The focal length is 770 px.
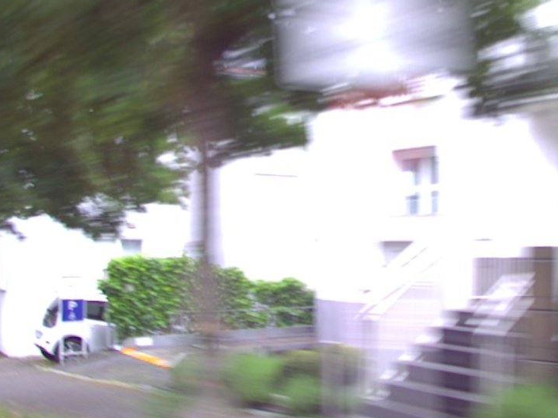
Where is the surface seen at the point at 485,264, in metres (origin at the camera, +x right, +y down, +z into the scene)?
(2.59, 0.66, 9.38)

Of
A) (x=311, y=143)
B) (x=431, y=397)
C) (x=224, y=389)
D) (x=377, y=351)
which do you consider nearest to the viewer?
(x=431, y=397)

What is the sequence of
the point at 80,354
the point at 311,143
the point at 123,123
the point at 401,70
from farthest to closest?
the point at 311,143, the point at 80,354, the point at 123,123, the point at 401,70

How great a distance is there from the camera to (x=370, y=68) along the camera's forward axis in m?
2.24

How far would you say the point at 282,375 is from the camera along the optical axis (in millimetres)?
9129

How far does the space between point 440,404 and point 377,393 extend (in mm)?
874

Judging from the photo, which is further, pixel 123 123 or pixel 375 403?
pixel 375 403

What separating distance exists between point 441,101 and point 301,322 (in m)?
15.7

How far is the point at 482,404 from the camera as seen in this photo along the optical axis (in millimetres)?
6977

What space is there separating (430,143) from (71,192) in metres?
5.81

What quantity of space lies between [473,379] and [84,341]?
33.4ft

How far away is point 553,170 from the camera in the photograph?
980cm

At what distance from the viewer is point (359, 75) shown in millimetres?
2272

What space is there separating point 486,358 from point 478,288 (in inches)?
61.1

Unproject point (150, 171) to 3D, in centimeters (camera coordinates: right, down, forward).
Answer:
(-142, -39, 901)

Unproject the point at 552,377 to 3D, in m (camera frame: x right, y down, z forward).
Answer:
(2.31, 1.37, 6.17)

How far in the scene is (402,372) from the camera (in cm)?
835

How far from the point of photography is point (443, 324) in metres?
8.99

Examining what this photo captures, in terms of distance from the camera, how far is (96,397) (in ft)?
35.8

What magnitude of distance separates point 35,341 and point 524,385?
12182 millimetres

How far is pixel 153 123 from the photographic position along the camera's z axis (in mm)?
6665

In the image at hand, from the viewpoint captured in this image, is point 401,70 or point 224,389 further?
point 224,389

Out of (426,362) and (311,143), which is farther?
(311,143)
